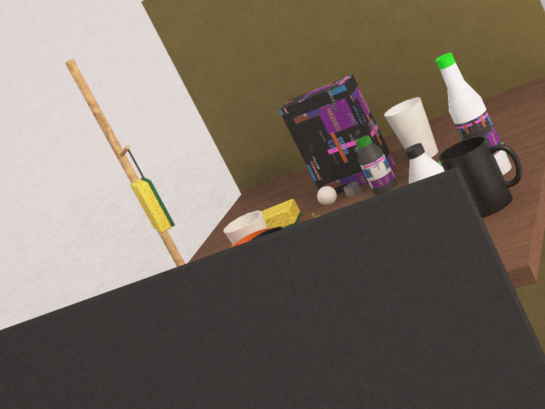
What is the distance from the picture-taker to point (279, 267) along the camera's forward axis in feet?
4.74

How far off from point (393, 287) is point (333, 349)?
0.13 metres

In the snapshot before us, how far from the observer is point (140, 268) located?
16.833ft

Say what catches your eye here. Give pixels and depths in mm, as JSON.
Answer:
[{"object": "ball", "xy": [327, 195], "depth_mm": 2215}, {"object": "bottle", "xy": [375, 166], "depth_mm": 2126}]

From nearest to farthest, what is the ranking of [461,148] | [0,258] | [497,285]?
[497,285] → [461,148] → [0,258]

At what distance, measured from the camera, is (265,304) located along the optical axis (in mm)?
1476

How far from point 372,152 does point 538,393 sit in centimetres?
80.5

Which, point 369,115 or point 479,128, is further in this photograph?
point 369,115

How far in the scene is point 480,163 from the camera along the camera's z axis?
5.735 feet

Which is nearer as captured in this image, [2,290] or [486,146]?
[486,146]

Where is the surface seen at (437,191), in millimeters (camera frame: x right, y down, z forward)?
(202, -16, 1338)

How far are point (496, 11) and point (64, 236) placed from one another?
4.67m

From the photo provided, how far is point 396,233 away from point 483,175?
0.43 metres

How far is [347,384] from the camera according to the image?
149.0cm

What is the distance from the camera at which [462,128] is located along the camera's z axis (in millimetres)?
1901

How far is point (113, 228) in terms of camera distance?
6.18m

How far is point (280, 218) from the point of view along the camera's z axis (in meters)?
2.22

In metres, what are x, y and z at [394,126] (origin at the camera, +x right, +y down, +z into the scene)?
(0.246, -0.157, 2.196)
